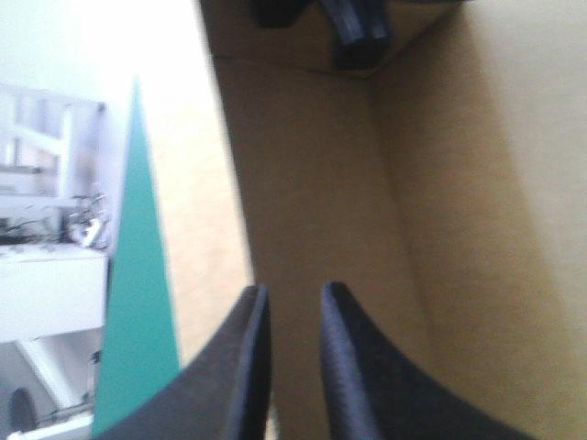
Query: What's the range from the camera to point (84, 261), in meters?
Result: 2.09
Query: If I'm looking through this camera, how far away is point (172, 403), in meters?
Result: 0.07
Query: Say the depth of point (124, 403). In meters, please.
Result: 0.63
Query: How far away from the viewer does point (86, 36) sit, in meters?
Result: 2.35
